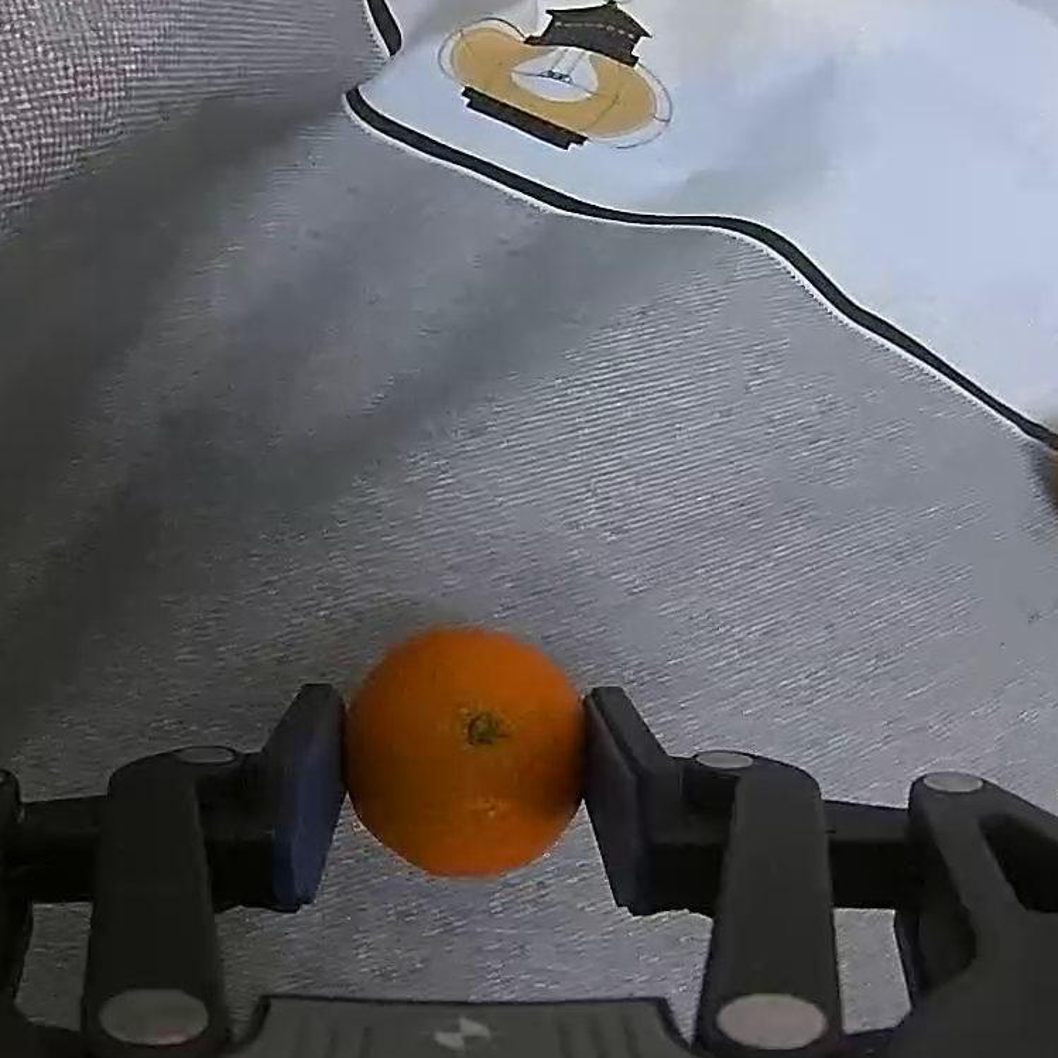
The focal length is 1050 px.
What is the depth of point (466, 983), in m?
0.169
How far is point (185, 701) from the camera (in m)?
0.185
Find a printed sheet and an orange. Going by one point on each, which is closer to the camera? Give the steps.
Printed sheet: pixel (990, 108), depth ≈ 29.0 cm
Orange: pixel (466, 750), depth ≈ 13.3 cm
Depths: 13.3 < 29.0
Answer: orange
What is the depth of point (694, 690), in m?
0.199
